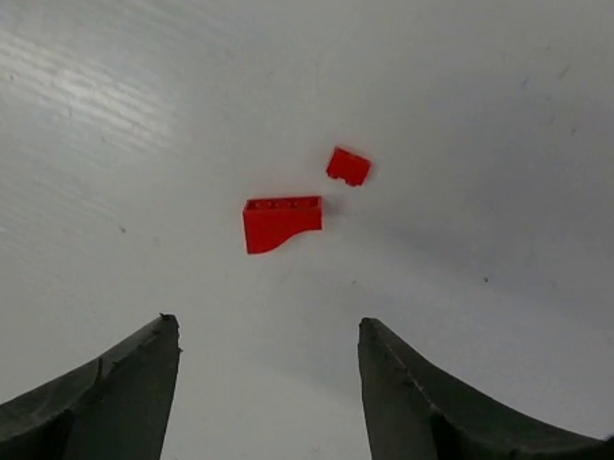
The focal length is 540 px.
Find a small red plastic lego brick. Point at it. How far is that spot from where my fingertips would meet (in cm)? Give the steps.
Where the fingertips would meet: pixel (265, 329), depth ≈ 14.9 cm
Small red plastic lego brick: pixel (272, 221), depth ≈ 21.9 cm
Forward = object depth − fingertip depth = 21.9 − 14.9 = 7.0 cm
Right of the fingertips ≈ 0.0 cm
Down from the fingertips ≈ -3.5 cm
Distance = √(forward² + right² + down²) = √(7.0² + 0.0² + (-3.5)²) = 7.8 cm
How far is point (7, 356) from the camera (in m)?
0.276
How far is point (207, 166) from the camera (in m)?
0.225
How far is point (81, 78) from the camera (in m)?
0.213
